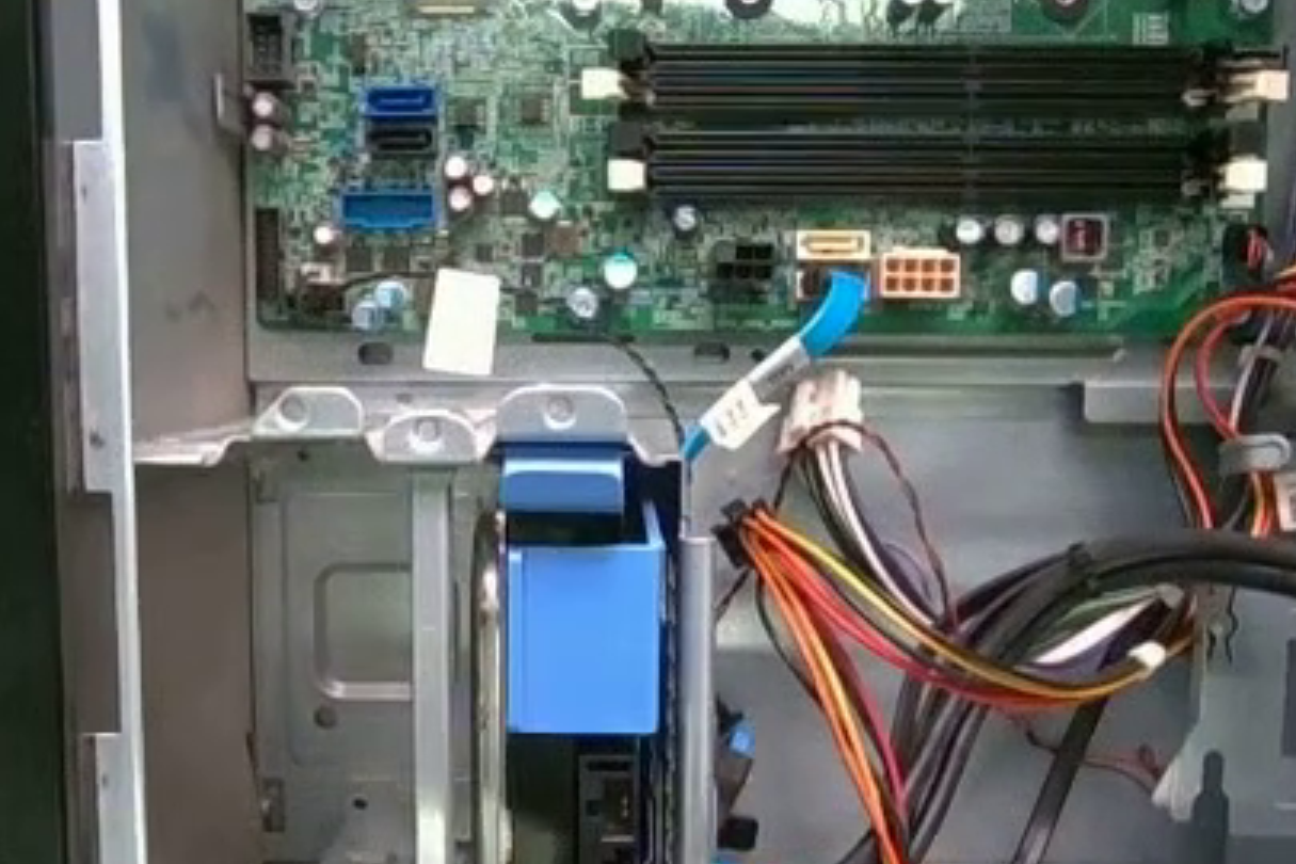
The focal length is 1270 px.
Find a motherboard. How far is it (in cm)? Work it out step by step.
Position in the image: (660, 14)
Edges: (248, 25), (1272, 25)
Size in pixels = 1272 − 248 = 1024 px
Actual size ≈ 24.5 cm
Distance from the camera = focal length × actual size ÷ size in pixels = 1270 × 24.5 ÷ 1024 = 30.4 cm
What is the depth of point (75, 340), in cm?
16.2
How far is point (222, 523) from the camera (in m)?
0.303
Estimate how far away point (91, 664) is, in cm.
16.6
